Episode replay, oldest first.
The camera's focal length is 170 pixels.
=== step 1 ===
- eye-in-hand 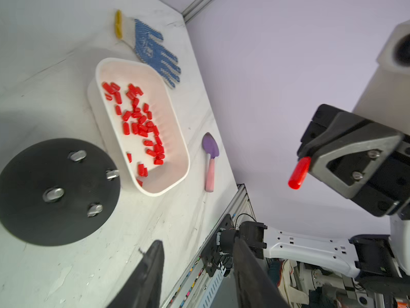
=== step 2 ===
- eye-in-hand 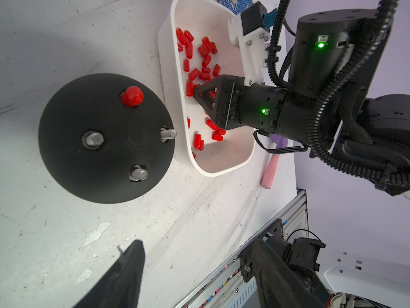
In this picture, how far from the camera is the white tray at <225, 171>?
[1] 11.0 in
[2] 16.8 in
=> 1
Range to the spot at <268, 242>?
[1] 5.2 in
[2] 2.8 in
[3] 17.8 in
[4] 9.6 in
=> 3
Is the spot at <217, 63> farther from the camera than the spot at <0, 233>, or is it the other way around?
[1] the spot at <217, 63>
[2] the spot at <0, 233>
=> 1
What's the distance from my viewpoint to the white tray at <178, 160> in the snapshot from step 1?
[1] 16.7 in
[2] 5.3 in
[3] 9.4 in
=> 1
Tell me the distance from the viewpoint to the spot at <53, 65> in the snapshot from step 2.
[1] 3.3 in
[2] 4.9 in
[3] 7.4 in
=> 3
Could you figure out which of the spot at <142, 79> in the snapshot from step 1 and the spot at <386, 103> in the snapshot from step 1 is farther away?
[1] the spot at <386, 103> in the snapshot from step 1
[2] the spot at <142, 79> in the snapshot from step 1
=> 2
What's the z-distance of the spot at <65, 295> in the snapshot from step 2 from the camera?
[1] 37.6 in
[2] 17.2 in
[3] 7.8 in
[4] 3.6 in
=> 3
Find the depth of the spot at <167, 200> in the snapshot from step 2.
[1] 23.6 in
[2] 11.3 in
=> 2
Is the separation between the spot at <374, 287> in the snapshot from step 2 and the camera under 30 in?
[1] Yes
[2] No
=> 1
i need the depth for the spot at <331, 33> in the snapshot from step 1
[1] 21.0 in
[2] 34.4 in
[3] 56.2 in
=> 1
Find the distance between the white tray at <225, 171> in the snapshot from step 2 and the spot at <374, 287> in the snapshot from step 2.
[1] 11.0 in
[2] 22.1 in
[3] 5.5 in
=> 1
